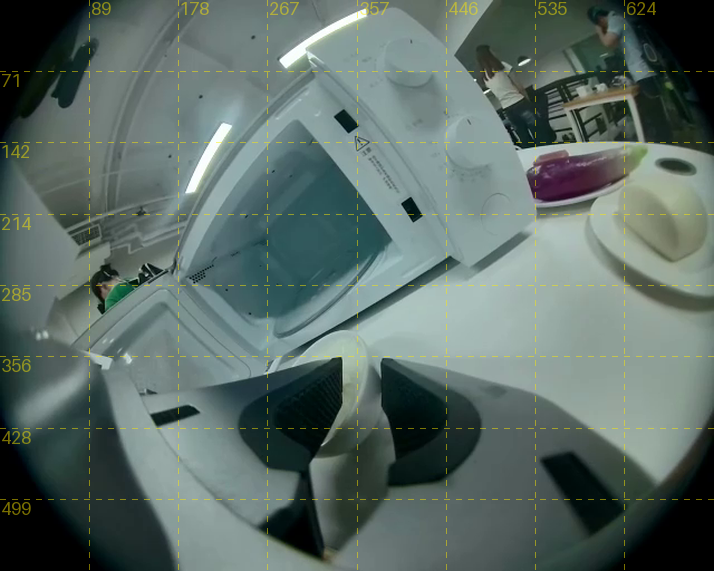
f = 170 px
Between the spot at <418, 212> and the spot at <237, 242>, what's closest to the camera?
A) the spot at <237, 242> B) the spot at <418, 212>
B)
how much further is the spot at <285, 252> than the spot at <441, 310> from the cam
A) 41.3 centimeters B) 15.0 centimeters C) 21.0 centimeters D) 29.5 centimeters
D)
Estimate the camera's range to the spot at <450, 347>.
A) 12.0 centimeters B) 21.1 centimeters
A)
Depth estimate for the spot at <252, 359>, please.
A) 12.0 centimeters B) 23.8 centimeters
B)
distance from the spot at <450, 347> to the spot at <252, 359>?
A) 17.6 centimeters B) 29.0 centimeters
B)
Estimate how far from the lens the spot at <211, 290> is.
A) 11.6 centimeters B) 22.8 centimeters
B)
